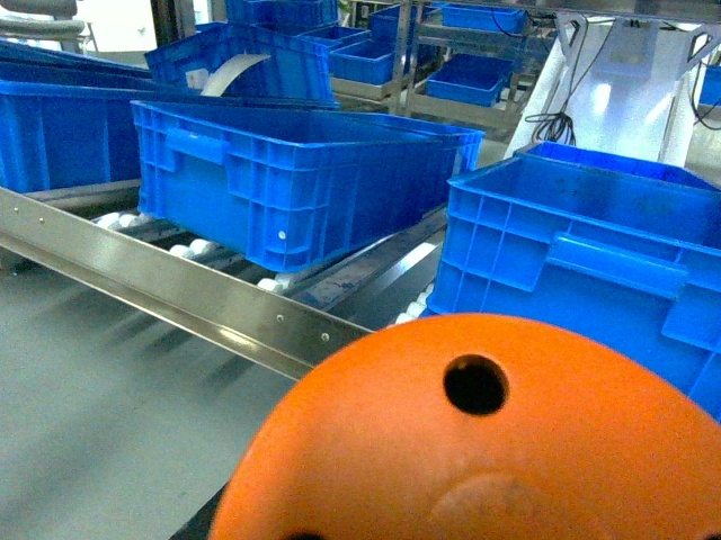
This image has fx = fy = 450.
Query: What distance is the orange cap @ (474,439) from the camera at, in centimetres?
Result: ~7 centimetres.
Query: What distance is pixel (55,241) from the camera at, in centimetres?
Result: ~64 centimetres.
Query: Nearer to camera: pixel (20,469), or pixel (270,322)?
Result: Pixel (270,322).
Query: Quick one: depth of pixel (428,466), in centimetres?
Result: ~7 centimetres.
Query: Depth of pixel (134,331) from the viewer, in centimetres?
Result: ~99 centimetres.
Query: Which lies at the greater depth: pixel (677,196) or pixel (667,35)?
Result: Pixel (667,35).
Query: How far would I have to move to get from the orange cap @ (474,439) to pixel (20,469) in a straight line, in centimetres?
Result: ~87 centimetres.
